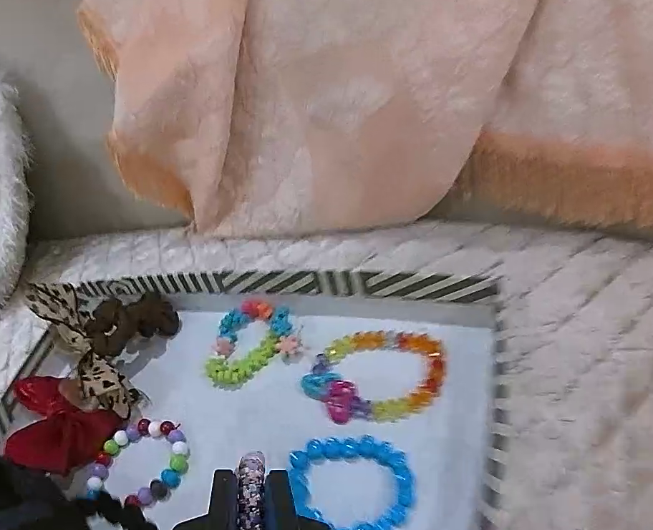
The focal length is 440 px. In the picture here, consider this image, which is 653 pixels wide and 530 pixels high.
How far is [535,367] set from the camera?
0.23 m

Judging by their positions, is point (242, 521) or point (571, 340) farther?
point (571, 340)

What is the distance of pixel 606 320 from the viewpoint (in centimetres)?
23.8

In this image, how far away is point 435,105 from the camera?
26.7cm

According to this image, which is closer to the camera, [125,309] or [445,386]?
[445,386]

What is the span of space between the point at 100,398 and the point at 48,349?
9.1 centimetres

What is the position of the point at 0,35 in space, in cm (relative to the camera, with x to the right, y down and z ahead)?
(-36.6, -32.1, 38.6)

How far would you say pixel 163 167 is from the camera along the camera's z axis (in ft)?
1.25

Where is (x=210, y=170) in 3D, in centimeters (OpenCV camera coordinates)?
(-9.6, -8.4, 36.7)

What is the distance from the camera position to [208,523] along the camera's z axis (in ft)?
0.27

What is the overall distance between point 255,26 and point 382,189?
0.514 feet

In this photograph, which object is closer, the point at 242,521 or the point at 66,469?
the point at 242,521

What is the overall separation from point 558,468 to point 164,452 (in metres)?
0.22

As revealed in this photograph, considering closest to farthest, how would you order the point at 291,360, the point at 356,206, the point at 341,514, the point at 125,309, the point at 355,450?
1. the point at 341,514
2. the point at 355,450
3. the point at 291,360
4. the point at 125,309
5. the point at 356,206

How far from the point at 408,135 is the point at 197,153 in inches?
7.02

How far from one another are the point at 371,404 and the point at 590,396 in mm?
125

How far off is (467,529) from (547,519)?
41mm

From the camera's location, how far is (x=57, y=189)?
1.654 feet

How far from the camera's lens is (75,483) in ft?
0.73

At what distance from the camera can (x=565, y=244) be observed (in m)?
0.30

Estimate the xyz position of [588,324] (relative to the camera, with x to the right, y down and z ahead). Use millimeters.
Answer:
(165, 25, 240)

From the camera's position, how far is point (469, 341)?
9.71 inches

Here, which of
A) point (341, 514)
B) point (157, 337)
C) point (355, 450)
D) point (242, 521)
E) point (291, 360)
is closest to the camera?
point (242, 521)
